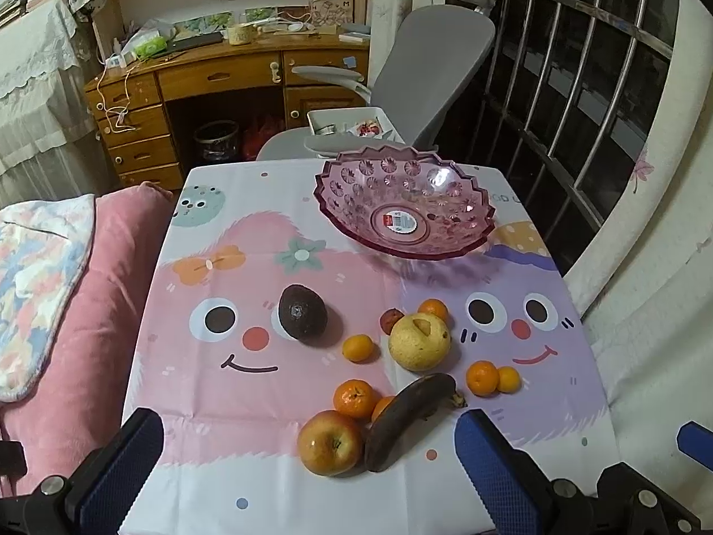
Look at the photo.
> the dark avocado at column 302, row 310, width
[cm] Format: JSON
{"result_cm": 5.8}
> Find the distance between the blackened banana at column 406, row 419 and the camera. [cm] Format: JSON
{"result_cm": 31.7}
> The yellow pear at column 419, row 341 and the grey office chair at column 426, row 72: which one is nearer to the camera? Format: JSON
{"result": "yellow pear"}
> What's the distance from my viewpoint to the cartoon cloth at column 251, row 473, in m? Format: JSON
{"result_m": 0.347}
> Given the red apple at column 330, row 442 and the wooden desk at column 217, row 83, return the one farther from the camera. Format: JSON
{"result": "wooden desk"}
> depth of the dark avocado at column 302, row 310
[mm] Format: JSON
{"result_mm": 397}
